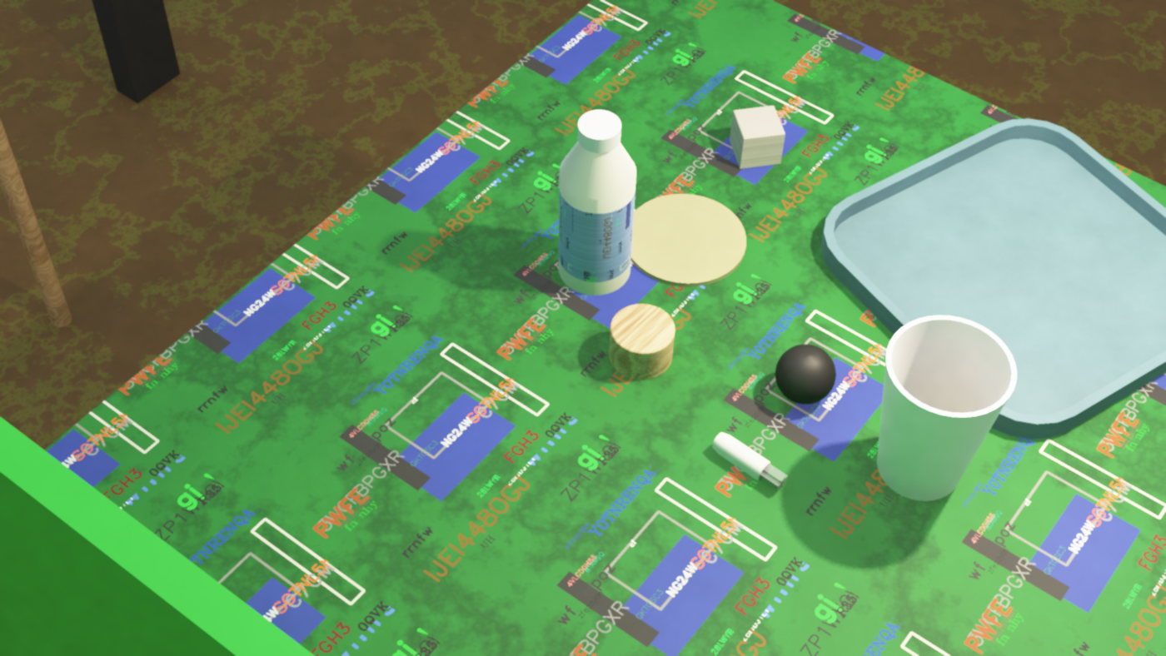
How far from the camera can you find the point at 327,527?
1.052m

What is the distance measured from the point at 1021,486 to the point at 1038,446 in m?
0.038

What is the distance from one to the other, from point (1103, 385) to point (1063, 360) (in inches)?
1.30

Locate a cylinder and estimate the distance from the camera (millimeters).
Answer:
[641,341], 1119 millimeters

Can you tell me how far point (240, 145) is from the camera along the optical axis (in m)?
2.499

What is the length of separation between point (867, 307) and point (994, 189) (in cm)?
17.1

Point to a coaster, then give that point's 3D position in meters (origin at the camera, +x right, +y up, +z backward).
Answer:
[686, 240], at (0.081, 0.068, -1.220)

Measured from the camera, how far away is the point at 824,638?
3.297 feet

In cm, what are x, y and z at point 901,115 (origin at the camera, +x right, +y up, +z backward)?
(26.8, 17.9, -132.3)

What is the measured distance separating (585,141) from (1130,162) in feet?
5.495

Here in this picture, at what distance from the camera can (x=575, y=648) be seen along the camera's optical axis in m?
0.998

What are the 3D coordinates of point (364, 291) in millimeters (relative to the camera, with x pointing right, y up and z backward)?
(-165, 27, -1186)

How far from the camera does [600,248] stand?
1.148 meters

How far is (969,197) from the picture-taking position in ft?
4.125

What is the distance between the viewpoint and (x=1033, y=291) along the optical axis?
1.194m

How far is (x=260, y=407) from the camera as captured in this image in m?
1.114

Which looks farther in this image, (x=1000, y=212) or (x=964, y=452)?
(x=1000, y=212)

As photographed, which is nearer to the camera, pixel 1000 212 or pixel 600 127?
pixel 600 127

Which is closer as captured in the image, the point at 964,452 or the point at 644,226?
the point at 964,452
